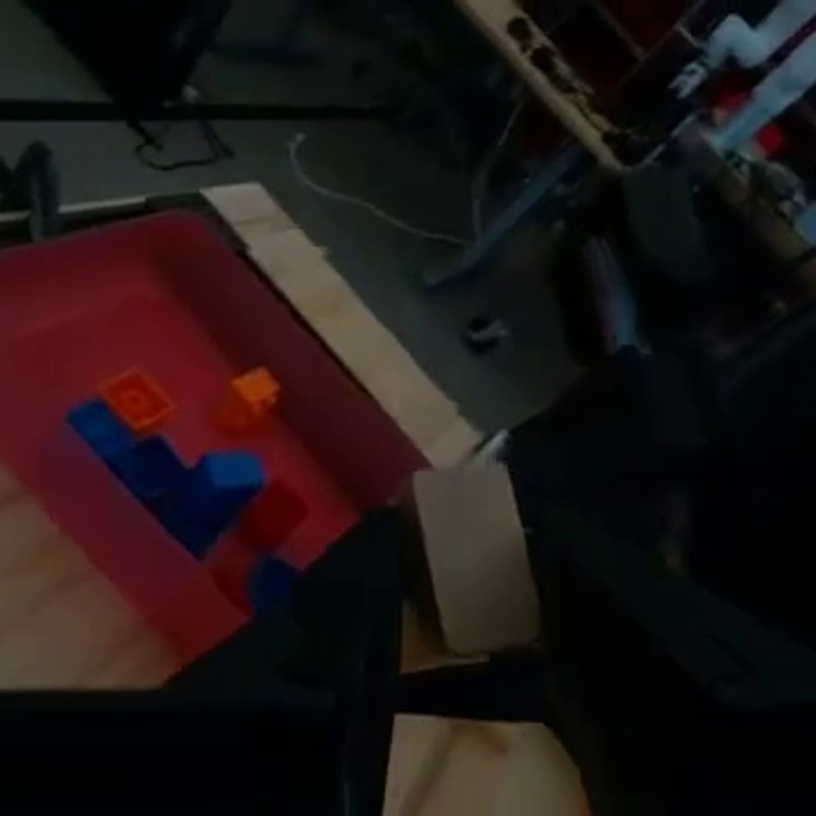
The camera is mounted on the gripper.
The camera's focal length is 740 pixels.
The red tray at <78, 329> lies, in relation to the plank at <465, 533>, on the left side of it in the image.
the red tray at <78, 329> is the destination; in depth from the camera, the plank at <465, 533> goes farther
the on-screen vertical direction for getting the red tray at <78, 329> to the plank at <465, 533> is down
